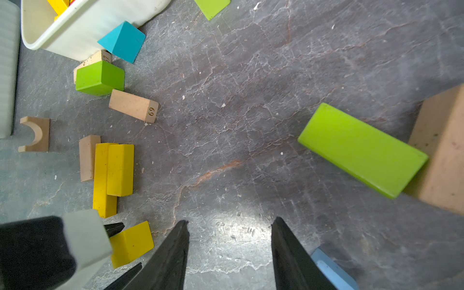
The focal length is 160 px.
[INFO] the tan block at column 133, row 105 lateral side relative to the gripper: left
[INFO] end effector advance needed to reach the tan block at column 133, row 105 (millimetres): 134
[INFO] the teal block at column 123, row 41 ahead of fingertips along the gripper's pointing direction (millimetres): 170
[INFO] jaw tip to the green brick at column 379, row 159 distance (millimetres): 95
[INFO] sideways offset of the teal block at column 123, row 41 from fingertips (millimetres): left by 133
